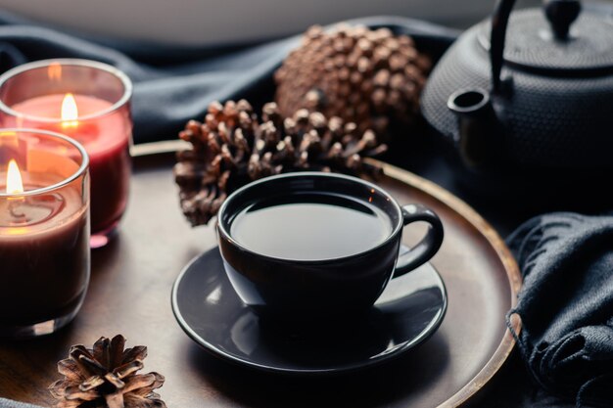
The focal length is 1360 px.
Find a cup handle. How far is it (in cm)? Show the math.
Pixel: (424, 244)
Opposite edges: (409, 271), (428, 208)
Span in pixels = sqrt((428 - 409)^2 + (271 - 208)^2) = 66 px
Real span: about 3.6 cm
Depth = focal length * real span / span in pixels = 1360 * 3.6 / 66 = 74.2 cm
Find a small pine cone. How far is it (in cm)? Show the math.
Pixel: (262, 151)
Opposite edges: (174, 166), (374, 133)
Span in pixels = sqrt((374 - 174)^2 + (166 - 133)^2) = 203 px
Real span: about 12.7 cm
Depth = focal length * real span / span in pixels = 1360 * 12.7 / 203 = 85.1 cm
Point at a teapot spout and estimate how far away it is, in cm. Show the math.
Pixel: (476, 127)
Opposite edges: (467, 89), (485, 167)
Span in pixels = sqrt((485 - 467)^2 + (167 - 89)^2) = 80 px
Real span: about 5.2 cm
Depth = focal length * real span / span in pixels = 1360 * 5.2 / 80 = 88.4 cm
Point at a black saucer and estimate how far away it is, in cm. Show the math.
Pixel: (298, 345)
Opposite edges: (176, 318), (437, 328)
Span in pixels = sqrt((437 - 176)^2 + (328 - 318)^2) = 261 px
Real span: about 14.1 cm
Depth = focal length * real span / span in pixels = 1360 * 14.1 / 261 = 73.5 cm
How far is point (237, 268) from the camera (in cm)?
71.2
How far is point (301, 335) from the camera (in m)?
0.73
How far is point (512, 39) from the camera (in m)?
0.93
